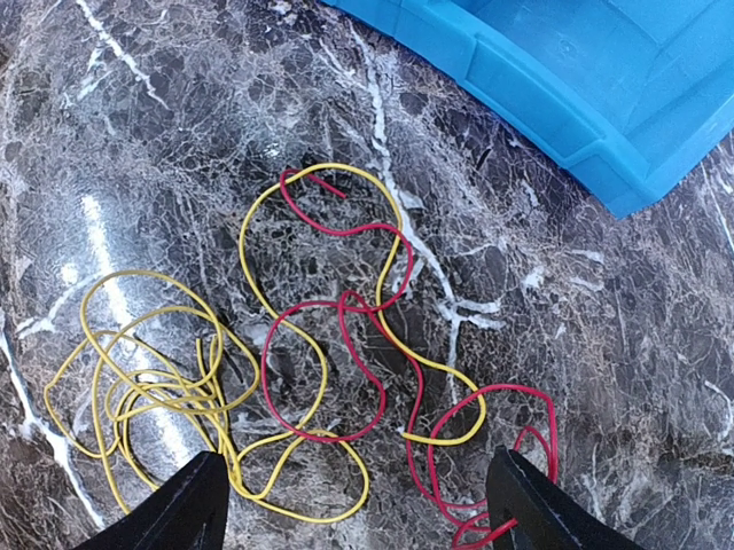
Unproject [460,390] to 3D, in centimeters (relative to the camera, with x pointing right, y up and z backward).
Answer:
(4.9, -5.4, -17.5)

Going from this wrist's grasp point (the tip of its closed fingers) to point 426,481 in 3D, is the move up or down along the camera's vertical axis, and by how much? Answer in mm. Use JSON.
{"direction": "down", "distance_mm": 45}

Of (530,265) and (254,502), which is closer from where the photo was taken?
(254,502)

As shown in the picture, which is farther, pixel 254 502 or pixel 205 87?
pixel 205 87

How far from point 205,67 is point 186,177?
7.3cm

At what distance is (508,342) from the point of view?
180 mm

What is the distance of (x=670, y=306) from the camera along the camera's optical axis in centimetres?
19.1

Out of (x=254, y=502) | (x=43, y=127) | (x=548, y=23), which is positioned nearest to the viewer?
(x=254, y=502)

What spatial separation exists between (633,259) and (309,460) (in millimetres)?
211

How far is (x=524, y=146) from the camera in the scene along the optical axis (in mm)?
201

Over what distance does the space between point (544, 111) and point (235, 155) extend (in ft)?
0.50

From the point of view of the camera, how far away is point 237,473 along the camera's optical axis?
15.9 centimetres

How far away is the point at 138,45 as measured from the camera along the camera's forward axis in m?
0.20

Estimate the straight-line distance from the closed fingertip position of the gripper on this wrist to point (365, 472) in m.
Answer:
0.08

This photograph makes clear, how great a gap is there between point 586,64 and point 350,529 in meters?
0.32

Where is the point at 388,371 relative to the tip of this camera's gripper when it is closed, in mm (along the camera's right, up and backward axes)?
(14, 8, -81)

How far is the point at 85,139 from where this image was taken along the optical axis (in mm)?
184

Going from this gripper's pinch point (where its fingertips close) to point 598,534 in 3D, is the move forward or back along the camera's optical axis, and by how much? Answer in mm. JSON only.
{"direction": "back", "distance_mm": 43}

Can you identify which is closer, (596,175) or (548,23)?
(596,175)

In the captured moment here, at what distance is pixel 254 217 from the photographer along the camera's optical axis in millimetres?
183

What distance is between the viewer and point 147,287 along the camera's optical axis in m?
0.17

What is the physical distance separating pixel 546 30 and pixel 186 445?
0.34 metres

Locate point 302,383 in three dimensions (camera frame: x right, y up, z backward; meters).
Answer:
(-0.024, -0.048, -0.171)

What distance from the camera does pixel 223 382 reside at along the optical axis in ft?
0.55

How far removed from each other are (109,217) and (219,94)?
90mm

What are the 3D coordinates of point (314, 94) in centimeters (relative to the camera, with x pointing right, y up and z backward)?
(-2.2, 9.8, -19.7)

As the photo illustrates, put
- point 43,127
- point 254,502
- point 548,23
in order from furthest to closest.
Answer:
point 548,23, point 43,127, point 254,502
